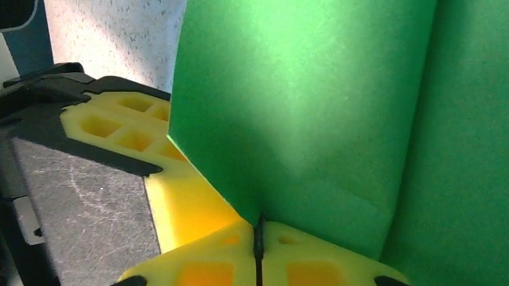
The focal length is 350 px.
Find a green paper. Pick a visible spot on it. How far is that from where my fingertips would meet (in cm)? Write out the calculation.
Where the fingertips would meet: pixel (259, 239), depth ≈ 9.3 cm
Green paper: pixel (309, 19), depth ≈ 6.6 cm
Ahead = object depth - fingertip depth = 6.6 - 9.3 = -2.7 cm
Right of the fingertips ≈ 0.9 cm
Down from the fingertips ≈ -5.2 cm
Total distance = √(ahead² + right² + down²) = √((-2.7)² + 0.9² + (-5.2)²) = 5.9 cm
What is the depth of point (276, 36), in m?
0.07
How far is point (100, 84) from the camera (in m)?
0.12
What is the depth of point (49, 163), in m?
0.08
